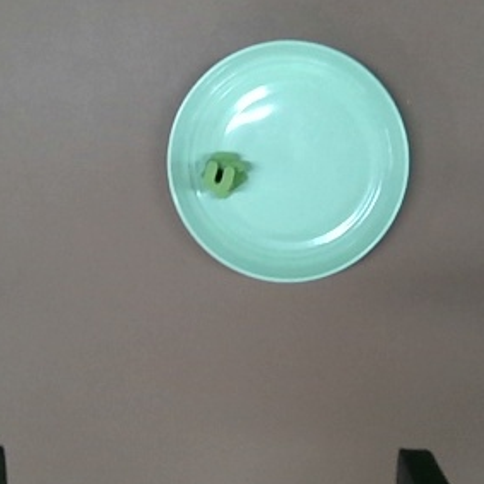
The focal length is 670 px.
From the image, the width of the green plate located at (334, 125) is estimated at 200 millimetres.
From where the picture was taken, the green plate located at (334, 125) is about 558 millimetres away.
